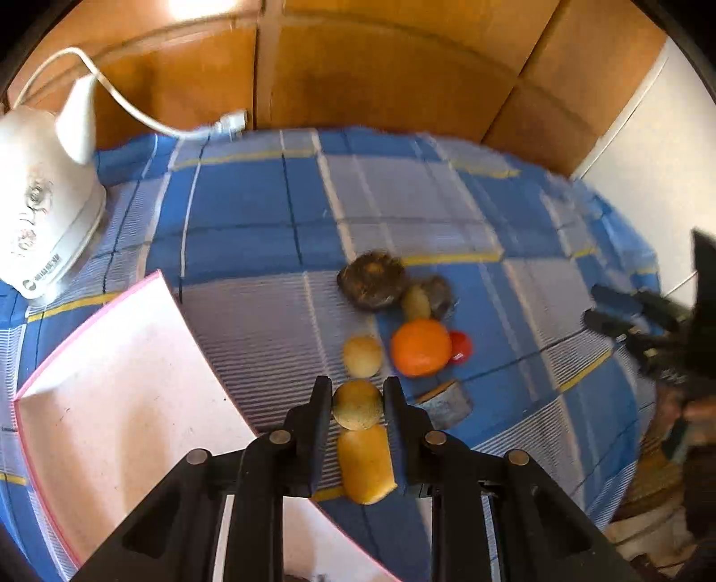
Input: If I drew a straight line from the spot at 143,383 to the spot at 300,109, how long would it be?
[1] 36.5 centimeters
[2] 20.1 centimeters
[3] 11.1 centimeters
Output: 1
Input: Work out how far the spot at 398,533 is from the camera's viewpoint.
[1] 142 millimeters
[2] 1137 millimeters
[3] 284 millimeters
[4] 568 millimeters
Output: 1
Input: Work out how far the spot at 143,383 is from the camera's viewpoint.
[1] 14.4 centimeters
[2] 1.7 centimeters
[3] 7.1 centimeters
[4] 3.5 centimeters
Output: 1
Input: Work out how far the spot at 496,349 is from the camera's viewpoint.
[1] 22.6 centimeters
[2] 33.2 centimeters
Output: 1
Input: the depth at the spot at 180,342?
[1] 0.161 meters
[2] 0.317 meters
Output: 1
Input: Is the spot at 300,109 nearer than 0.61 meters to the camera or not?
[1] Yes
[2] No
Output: 1
